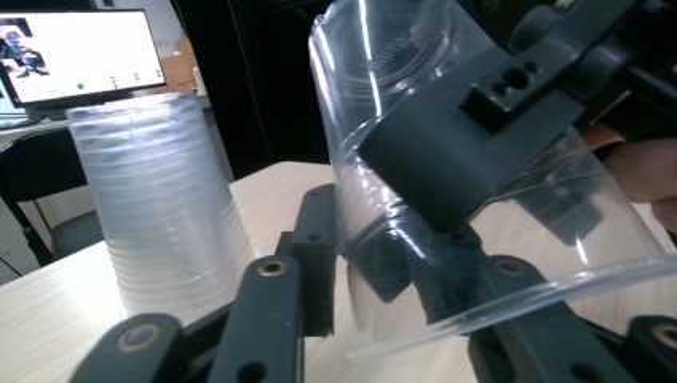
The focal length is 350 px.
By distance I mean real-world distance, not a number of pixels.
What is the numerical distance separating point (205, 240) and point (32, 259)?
1658mm

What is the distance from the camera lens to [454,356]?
0.224 metres

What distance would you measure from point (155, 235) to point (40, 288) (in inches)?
13.98

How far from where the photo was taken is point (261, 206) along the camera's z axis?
0.502 meters

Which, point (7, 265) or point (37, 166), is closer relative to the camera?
point (37, 166)

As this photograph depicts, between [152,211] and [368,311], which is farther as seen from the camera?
[152,211]

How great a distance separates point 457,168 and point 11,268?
1.776 m

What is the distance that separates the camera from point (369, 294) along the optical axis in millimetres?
83

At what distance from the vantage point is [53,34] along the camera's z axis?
135.3cm

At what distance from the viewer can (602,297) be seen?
0.255 metres

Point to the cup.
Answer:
(364, 117)

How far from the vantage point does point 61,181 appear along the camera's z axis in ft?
2.952

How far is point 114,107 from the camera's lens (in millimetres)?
129

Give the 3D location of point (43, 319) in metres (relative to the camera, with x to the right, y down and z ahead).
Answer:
(-0.274, 0.119, 0.319)

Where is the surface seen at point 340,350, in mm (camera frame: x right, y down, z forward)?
(1, 111, 242)

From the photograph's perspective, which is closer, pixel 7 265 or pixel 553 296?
pixel 553 296

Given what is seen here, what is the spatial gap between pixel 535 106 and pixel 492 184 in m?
0.019

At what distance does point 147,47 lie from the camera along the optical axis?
158.2 centimetres
